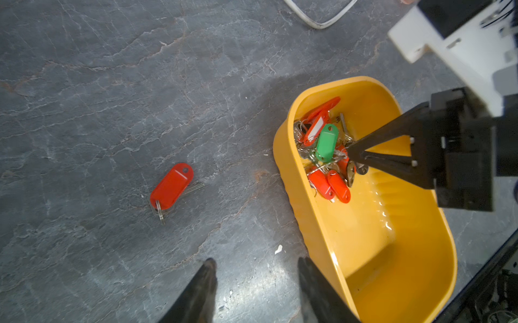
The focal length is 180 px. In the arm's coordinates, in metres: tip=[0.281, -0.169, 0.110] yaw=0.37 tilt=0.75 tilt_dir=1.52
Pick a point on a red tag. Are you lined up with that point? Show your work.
Red tag: pixel (170, 189)
Going straight down, the gripper lands at: (222, 234)
Error right in the image ≈ -0.054 m
Error up in the image ≈ 0.043 m
Image right, in the arm's axes = (cos(yaw), sin(yaw)) = (cos(0.37), sin(0.37)) = (0.932, 0.362)
Image up, in the arm's axes = (-sin(yaw), cos(yaw)) = (-0.362, 0.932)
Move = error right × image right + error up × image up = -0.054 × (0.932, 0.362) + 0.043 × (-0.362, 0.932) = (-0.066, 0.021) m
New position = tip + move = (0.281, -0.169) + (-0.066, 0.021) = (0.215, -0.148) m
Distance to move = √((-0.066)² + 0.021²) = 0.069 m
Lined up (within 0.02 m)? 0.069 ≥ 0.02, so no
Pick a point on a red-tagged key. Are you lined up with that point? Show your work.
Red-tagged key: pixel (335, 181)
Going straight down, the gripper lands at: (222, 234)
Error right in the image ≈ 0.144 m
Error up in the image ≈ 0.056 m
Image right, in the arm's axes = (cos(yaw), sin(yaw)) = (cos(0.37), sin(0.37)) = (0.932, 0.362)
Image up, in the arm's axes = (-sin(yaw), cos(yaw)) = (-0.362, 0.932)
Move = error right × image right + error up × image up = 0.144 × (0.932, 0.362) + 0.056 × (-0.362, 0.932) = (0.114, 0.104) m
New position = tip + move = (0.281, -0.169) + (0.114, 0.104) = (0.395, -0.065) m
Distance to move = √(0.114² + 0.104²) = 0.154 m
Lined up (within 0.02 m)? 0.154 ≥ 0.02, so no
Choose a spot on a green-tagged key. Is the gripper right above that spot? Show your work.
Green-tagged key: pixel (328, 137)
Going straight down, the gripper lands at: (222, 234)
Error right in the image ≈ 0.131 m
Error up in the image ≈ 0.108 m
Image right, in the arm's axes = (cos(yaw), sin(yaw)) = (cos(0.37), sin(0.37)) = (0.932, 0.362)
Image up, in the arm's axes = (-sin(yaw), cos(yaw)) = (-0.362, 0.932)
Move = error right × image right + error up × image up = 0.131 × (0.932, 0.362) + 0.108 × (-0.362, 0.932) = (0.083, 0.148) m
New position = tip + move = (0.281, -0.169) + (0.083, 0.148) = (0.364, -0.021) m
Distance to move = √(0.083² + 0.148²) = 0.170 m
Lined up (within 0.02 m)? 0.170 ≥ 0.02, so no
